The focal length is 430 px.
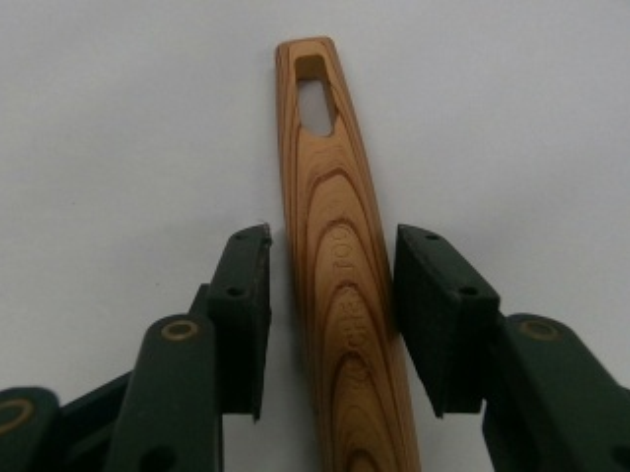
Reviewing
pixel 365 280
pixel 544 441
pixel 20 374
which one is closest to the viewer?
pixel 544 441

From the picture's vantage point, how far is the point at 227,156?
0.114 meters

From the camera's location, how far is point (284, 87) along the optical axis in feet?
0.349

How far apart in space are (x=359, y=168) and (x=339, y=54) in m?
0.044

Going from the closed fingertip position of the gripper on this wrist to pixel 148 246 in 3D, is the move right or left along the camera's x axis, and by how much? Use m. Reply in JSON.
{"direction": "left", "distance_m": 0.046}

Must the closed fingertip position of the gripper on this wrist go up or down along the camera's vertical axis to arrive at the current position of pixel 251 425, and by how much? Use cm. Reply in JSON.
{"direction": "down", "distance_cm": 4.1}

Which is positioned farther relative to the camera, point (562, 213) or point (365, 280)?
point (562, 213)

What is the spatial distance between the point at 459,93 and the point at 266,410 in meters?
0.098

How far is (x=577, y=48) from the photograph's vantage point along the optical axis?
4.78 inches

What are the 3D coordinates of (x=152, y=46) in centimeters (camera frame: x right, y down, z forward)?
(-4.5, -5.3, 11.6)

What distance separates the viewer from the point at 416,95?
118 millimetres

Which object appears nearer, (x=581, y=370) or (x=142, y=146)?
(x=581, y=370)

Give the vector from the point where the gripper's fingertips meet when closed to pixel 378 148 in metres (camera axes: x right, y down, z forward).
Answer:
(0.015, -0.031, 0.002)

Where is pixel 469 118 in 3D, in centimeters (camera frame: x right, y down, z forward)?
(4.2, -3.2, 11.8)

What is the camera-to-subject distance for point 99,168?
0.368 feet

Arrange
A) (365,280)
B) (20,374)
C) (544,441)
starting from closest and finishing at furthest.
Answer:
(544,441) → (365,280) → (20,374)

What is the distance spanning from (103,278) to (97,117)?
0.044m

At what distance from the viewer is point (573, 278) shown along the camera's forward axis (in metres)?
0.115

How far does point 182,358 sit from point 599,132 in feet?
0.397

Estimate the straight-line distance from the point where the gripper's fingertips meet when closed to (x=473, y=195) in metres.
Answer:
0.044

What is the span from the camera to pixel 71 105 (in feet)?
0.372

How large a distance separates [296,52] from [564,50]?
0.074 metres

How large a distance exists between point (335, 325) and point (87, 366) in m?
0.070

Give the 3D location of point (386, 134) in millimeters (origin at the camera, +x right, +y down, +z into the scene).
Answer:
(19, -27, 117)

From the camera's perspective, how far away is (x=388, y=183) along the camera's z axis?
0.378 feet

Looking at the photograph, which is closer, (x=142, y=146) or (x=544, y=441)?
(x=544, y=441)

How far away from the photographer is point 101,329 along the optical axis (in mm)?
108
